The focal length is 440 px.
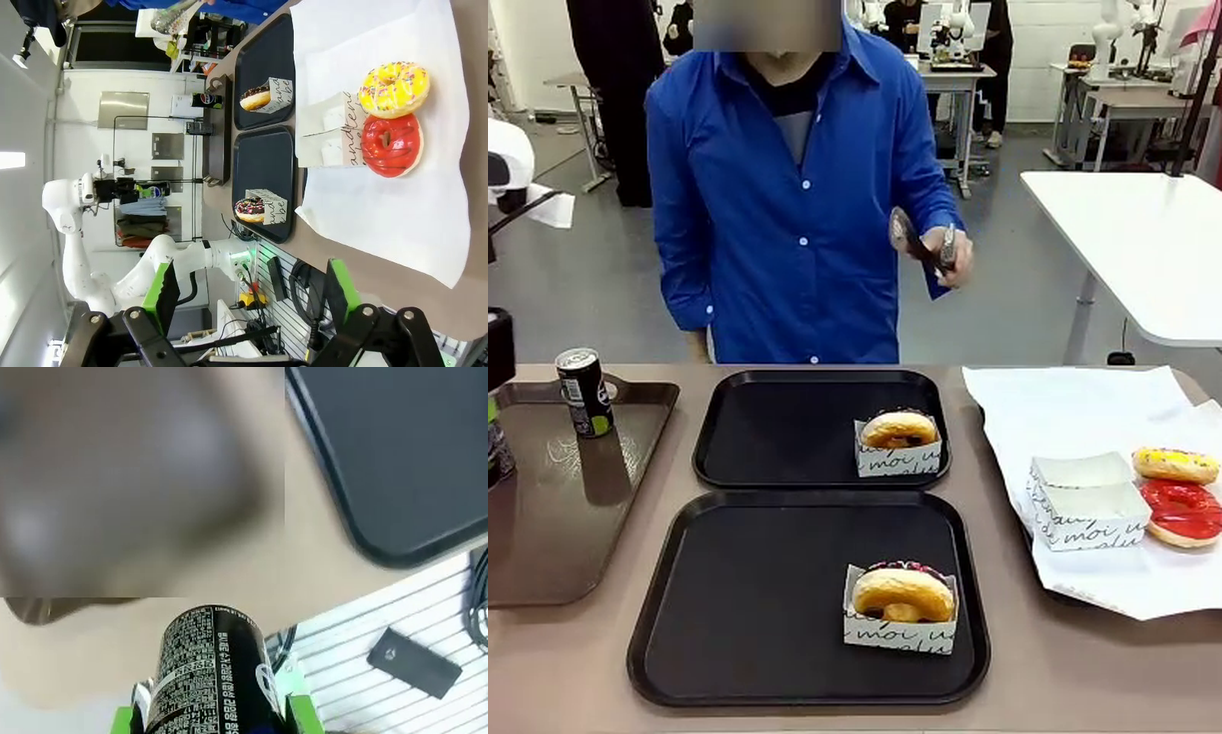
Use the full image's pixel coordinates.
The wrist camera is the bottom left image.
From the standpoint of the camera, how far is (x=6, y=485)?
39.3cm

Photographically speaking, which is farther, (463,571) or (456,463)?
(463,571)

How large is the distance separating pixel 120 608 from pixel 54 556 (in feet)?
0.28

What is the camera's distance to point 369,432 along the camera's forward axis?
0.38 m

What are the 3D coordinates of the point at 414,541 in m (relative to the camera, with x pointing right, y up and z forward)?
(0.164, 0.012, 0.406)

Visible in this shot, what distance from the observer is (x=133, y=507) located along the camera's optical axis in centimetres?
39.9

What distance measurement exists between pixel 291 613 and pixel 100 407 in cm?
26.5

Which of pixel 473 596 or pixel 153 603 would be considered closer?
pixel 153 603

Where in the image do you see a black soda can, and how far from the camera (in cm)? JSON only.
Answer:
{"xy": [201, 712], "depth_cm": 12.0}

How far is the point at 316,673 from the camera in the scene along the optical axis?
615 mm

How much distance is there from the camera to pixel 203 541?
1.336 ft

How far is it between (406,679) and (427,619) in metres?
0.10

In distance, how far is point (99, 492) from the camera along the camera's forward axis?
1.296 ft

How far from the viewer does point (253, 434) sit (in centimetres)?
38.1

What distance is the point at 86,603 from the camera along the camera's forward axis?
422 mm

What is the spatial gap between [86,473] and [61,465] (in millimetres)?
27

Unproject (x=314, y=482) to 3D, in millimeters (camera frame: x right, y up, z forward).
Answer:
(64, 62, 392)

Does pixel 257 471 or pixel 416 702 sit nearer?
pixel 257 471
